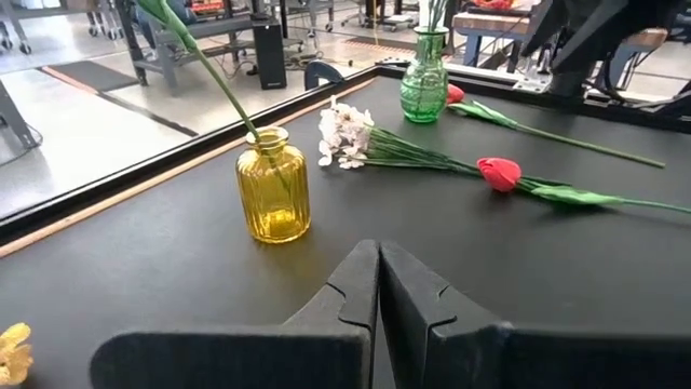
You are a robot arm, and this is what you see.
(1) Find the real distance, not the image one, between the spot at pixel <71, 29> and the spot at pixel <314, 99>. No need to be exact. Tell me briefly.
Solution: Best guess: 6.6 m.
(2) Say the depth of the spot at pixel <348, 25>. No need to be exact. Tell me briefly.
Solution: That's 5.8 m.
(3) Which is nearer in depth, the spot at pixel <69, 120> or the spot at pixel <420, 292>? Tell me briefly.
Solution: It looks like the spot at pixel <420, 292> is nearer.
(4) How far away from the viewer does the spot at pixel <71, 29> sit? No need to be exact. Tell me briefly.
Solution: It's 5.3 m away.
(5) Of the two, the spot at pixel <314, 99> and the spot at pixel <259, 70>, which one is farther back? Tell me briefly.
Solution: The spot at pixel <259, 70>, by depth.
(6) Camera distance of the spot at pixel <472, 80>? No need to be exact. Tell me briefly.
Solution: I'd estimate 0.7 m.
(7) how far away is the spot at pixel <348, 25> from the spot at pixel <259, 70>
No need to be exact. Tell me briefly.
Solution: Roughly 2.6 m in a straight line.
